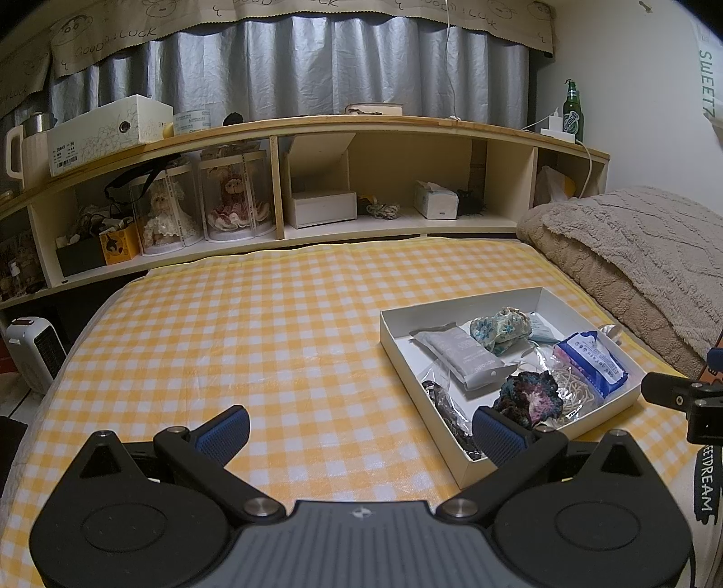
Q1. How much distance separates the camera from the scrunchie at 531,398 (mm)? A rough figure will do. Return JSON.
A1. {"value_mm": 326}

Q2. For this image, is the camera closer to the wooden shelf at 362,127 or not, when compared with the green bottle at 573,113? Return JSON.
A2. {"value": true}

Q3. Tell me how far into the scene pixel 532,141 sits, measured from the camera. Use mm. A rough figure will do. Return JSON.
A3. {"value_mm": 740}

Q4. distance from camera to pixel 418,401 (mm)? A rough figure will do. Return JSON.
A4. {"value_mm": 389}

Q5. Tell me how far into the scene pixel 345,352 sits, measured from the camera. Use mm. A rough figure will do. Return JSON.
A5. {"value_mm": 488}

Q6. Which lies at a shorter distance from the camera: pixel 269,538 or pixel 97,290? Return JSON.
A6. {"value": "pixel 269,538"}

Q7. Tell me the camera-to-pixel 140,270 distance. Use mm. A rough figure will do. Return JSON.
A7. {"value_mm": 714}

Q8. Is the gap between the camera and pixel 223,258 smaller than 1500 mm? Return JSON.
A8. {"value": true}

